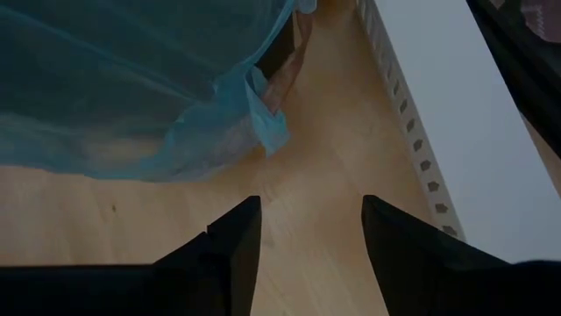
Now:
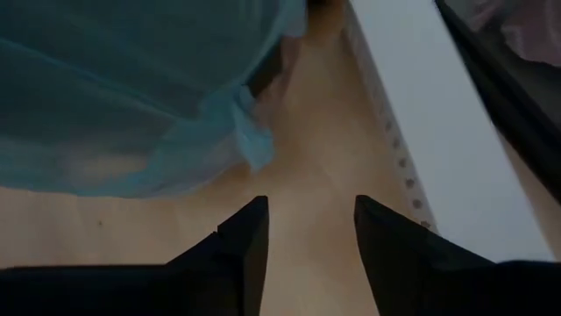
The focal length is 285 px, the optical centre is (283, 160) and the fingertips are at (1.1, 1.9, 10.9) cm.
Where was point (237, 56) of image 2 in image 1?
[249, 32]
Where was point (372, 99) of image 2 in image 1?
[387, 80]
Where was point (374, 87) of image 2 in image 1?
[389, 67]
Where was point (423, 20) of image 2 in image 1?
out of view
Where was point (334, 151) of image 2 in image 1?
[347, 135]
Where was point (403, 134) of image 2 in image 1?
[419, 116]
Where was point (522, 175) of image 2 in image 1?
[547, 159]
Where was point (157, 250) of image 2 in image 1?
[167, 239]
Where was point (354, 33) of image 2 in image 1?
[368, 10]
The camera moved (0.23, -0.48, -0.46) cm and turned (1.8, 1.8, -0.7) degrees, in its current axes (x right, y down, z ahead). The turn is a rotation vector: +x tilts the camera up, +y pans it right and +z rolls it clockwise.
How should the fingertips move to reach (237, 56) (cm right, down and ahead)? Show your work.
Same point in image 1: (249, 32)
Lens distortion: small
Without the rotation = (249, 32) rotated by (-1.8, -1.8, 0.7) degrees = (242, 42)
Disparity in y = 42 − 56 = -14 px
Pixels from centre = 42 − 160 = -118 px
Depth = (focal length × move down − pixels from centre × move ahead) ÷ disparity = (285 × (-0.48) − (-118) × (-0.46)) ÷ (-14) = (-136.8 − 54.28) ÷ (-14) = -191.08 ÷ (-14) = 13.6 cm
Right of the camera = (x − centre x) × depth ÷ focal length = (237 − 283) × 13.6 ÷ 285 = -2.2 cm
Down from the camera = (y − centre y) × depth ÷ focal length = (56 − 160) × 13.6 ÷ 285 = -5.0 cm
From the fingertips = (right, down, depth) − fingertips = (-2.2, -5.0, 13.6) − (1.1, 1.9, 10.9) = (-3.3, -6.9, 2.7) cm
If I closed now, would that point be between the fingertips? no
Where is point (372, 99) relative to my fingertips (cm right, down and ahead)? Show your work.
Same point in image 1: (387, 80)
Lens distortion: small
Without the rotation = (387, 80) rotated by (-1.8, -1.8, 0.7) degrees = (377, 92)
Disparity in y = 92 − 99 = -7 px, too small to triangulate
Depth by eye ≈ 22.2 cm
Right of the camera = (x − centre x) × depth ÷ focal length = (372 − 283) × 22.2 ÷ 285 = 6.9 cm
Down from the camera = (y − centre y) × depth ÷ focal length = (99 − 160) × 22.2 ÷ 285 = -4.8 cm
From the fingertips = (right, down, depth) − fingertips = (6.9, -4.8, 22.2) − (1.1, 1.9, 10.9) = (5.8, -6.7, 11.3) cm
If I closed now, would that point be between the fingertips? no
